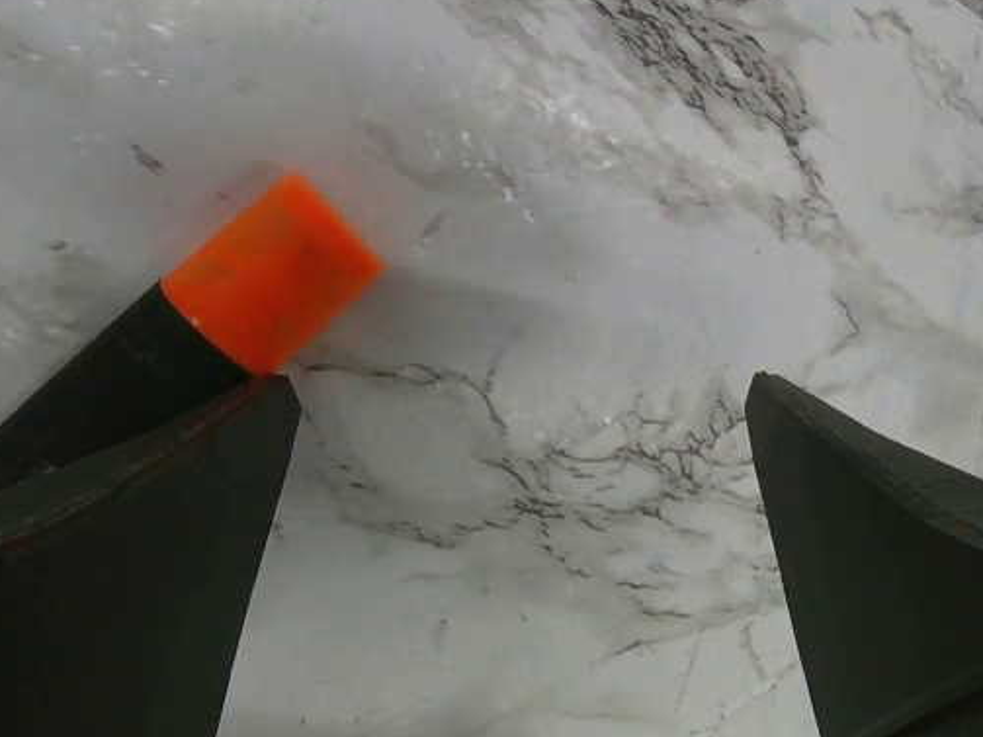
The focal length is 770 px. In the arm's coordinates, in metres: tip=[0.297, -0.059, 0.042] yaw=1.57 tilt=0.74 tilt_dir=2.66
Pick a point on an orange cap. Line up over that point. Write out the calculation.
Orange cap: pixel (272, 276)
Spot straight below the gripper: (474, 348)
Gap right in the picture ~ -0.043 m
Gap up in the picture ~ 0.024 m
Picture right, in the arm's axes = (cos(yaw), sin(yaw)) = (cos(1.57), sin(1.57)) = (0.001, 1.000)
Picture up, in the arm's axes = (-sin(yaw), cos(yaw)) = (-1.000, 0.001)
Move = gap right * picture right + gap up * picture up = -0.043 * (0.001, 1.000) + 0.024 * (-1.000, 0.001) = (-0.024, -0.043) m
Goal = tip + move = (0.297, -0.059) + (-0.024, -0.043) = (0.273, -0.102) m
Distance to move = sqrt((-0.024)**2 + (-0.043)**2) = 0.049 m
Lined up already (within 0.02 m)? 0.049 >= 0.02, so no
